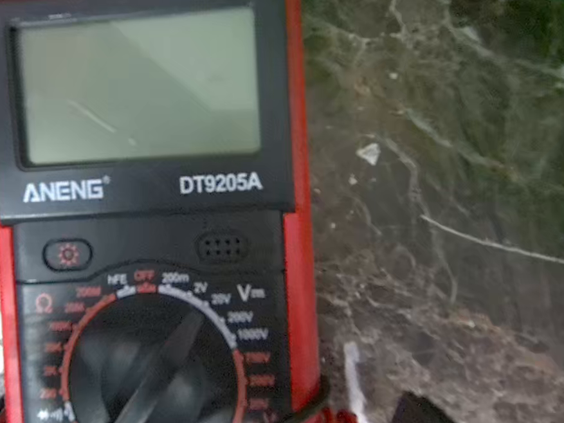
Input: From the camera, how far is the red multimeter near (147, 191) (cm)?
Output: 10.7
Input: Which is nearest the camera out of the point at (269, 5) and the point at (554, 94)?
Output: point at (269, 5)
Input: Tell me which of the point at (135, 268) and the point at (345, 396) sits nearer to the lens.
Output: point at (135, 268)
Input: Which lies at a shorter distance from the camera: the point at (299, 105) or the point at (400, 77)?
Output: point at (299, 105)
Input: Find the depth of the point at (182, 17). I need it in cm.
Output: 10.3
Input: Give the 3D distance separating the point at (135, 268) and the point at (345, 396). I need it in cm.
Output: 8.5
